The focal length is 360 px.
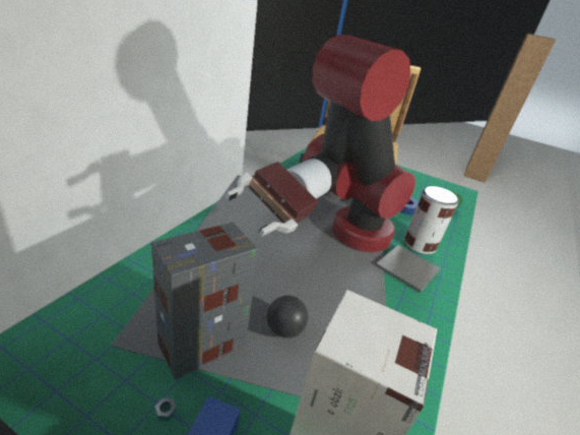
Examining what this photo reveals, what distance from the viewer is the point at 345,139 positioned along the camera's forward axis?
1.906 ft

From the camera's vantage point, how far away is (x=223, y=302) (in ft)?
1.322

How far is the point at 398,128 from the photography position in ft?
6.413

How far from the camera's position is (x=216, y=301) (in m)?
0.395

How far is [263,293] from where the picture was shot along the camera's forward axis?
22.26 inches

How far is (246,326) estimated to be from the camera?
45.5 centimetres

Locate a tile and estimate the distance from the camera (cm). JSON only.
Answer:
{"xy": [408, 268], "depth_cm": 66.3}

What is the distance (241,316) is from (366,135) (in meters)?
0.323

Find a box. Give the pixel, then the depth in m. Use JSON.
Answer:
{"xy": [362, 384], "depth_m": 0.240}

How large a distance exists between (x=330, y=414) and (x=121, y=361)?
0.949ft

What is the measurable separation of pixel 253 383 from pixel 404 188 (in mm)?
416

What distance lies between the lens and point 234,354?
1.530ft

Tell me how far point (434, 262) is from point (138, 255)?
0.543 meters

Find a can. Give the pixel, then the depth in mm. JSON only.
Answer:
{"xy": [430, 220], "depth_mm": 681}

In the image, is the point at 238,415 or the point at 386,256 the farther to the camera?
the point at 386,256

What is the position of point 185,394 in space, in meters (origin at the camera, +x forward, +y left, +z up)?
(0.414, 0.120, -0.203)

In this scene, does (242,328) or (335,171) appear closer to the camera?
(242,328)

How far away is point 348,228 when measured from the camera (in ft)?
2.284

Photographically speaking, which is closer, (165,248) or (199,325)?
(165,248)

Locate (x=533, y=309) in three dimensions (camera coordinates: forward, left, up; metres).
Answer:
(1.700, -1.144, -0.431)
